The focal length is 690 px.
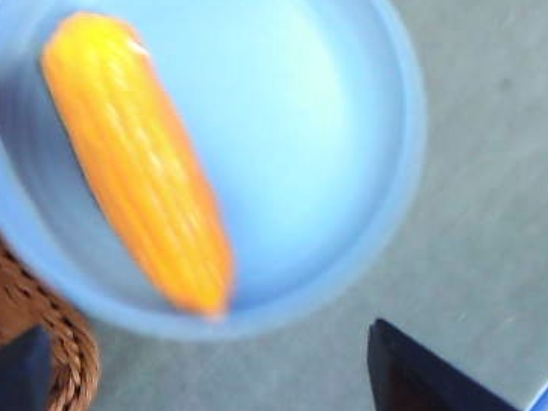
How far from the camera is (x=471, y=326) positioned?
425 mm

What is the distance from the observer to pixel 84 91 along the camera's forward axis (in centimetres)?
27.5

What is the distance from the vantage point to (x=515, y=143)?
1.520 ft

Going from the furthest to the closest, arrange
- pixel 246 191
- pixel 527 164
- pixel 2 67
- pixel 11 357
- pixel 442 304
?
pixel 527 164
pixel 442 304
pixel 246 191
pixel 2 67
pixel 11 357

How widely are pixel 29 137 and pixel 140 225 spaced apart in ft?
0.25

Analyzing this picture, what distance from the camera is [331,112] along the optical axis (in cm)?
37.2

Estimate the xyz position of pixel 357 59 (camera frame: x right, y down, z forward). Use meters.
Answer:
(0.044, -0.077, 0.366)

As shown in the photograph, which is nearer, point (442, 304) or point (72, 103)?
point (72, 103)

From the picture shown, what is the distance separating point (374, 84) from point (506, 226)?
0.471 feet

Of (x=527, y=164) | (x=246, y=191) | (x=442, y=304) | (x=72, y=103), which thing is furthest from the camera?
(x=527, y=164)

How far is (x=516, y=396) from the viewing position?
41.8 centimetres

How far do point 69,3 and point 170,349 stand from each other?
19.6 cm

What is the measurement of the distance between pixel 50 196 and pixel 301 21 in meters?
0.16

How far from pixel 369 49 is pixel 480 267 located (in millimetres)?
160

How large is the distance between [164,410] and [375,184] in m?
0.17

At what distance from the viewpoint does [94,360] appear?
12.63 inches

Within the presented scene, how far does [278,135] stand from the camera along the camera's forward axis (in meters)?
0.36

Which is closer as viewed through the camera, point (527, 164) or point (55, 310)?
point (55, 310)

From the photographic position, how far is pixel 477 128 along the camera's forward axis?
18.18 inches

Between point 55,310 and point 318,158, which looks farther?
point 318,158

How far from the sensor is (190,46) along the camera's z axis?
13.15 inches

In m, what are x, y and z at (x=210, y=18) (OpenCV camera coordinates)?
(-0.031, -0.093, 0.337)

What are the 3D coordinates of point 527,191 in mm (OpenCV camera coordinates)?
(160, -9, 455)
